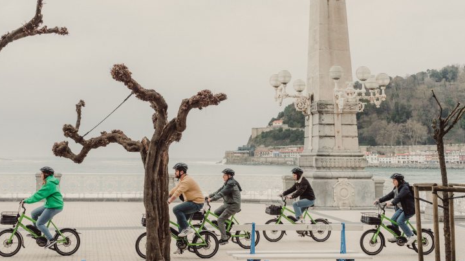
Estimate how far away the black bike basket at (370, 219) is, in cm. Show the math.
Endpoints: (360, 218), (381, 219)
Physical span ≈ 37.0 cm
Apparent span = √((381 − 360)² + (219 − 218)²) = 21 px
Focal length ≈ 590 px
Distance = focal length × physical span ÷ apparent span = 590 × 37.0 ÷ 21 = 1039.5 cm
